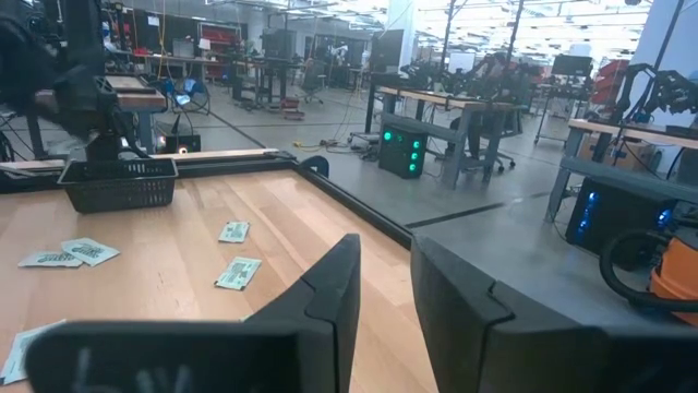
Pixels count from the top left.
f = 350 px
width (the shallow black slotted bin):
8.0 cm.
